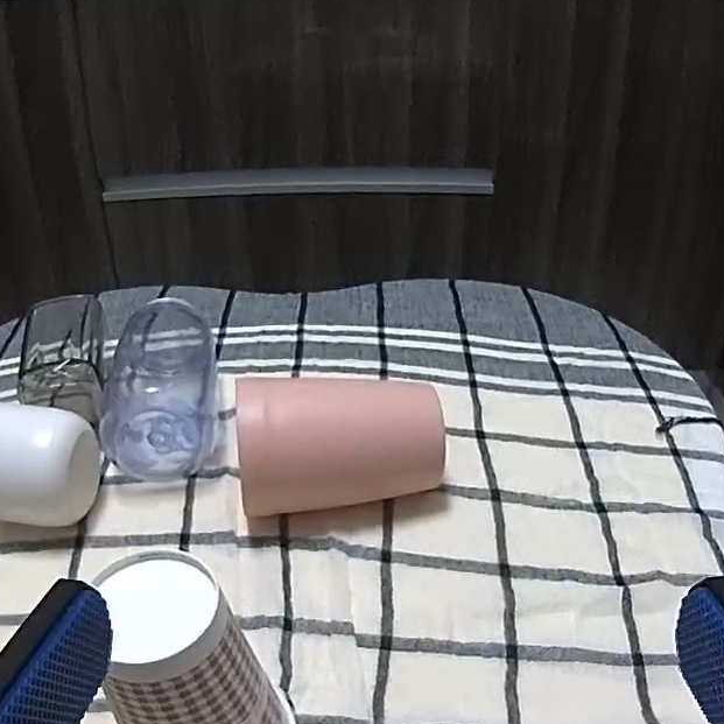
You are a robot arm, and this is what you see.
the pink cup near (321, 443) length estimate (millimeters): 104
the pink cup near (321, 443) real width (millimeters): 65
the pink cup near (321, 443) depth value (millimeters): 350
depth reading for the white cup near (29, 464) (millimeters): 335
